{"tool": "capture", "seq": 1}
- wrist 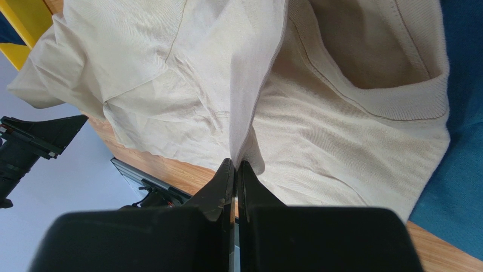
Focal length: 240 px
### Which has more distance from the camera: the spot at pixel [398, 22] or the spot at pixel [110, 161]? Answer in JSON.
{"estimate": "spot at pixel [110, 161]"}

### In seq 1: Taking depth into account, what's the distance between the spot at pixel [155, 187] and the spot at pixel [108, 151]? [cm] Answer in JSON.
{"estimate_cm": 31.0}

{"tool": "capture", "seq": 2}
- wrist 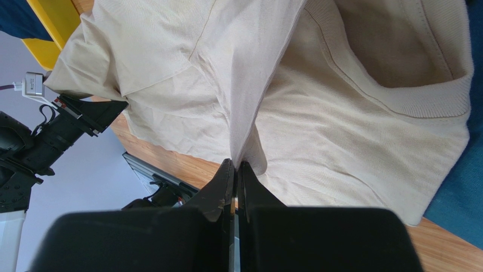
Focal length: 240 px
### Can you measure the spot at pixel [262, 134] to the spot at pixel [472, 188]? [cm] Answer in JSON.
{"estimate_cm": 20.2}

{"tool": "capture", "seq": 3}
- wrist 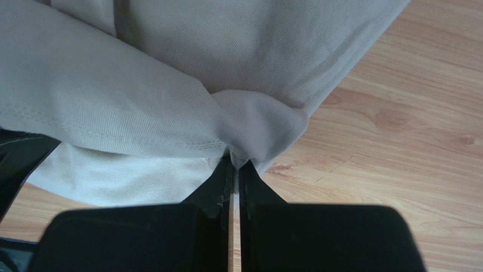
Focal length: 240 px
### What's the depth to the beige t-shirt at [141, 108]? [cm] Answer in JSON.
{"estimate_cm": 9.7}

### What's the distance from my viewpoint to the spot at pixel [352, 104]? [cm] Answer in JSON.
{"estimate_cm": 12.9}

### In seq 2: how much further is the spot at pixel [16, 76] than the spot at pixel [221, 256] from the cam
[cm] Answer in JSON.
{"estimate_cm": 59.2}

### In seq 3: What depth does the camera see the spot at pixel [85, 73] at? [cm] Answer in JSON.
{"estimate_cm": 9.2}

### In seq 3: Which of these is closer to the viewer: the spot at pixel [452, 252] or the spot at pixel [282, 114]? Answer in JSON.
{"estimate": "spot at pixel [282, 114]"}

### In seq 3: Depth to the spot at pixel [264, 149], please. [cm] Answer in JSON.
{"estimate_cm": 12.2}

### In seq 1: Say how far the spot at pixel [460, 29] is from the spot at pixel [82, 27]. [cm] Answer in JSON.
{"estimate_cm": 42.7}

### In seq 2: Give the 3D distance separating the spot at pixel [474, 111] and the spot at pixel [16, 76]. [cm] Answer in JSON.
{"estimate_cm": 90.9}

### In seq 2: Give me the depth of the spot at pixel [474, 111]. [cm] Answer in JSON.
{"estimate_cm": 13.3}

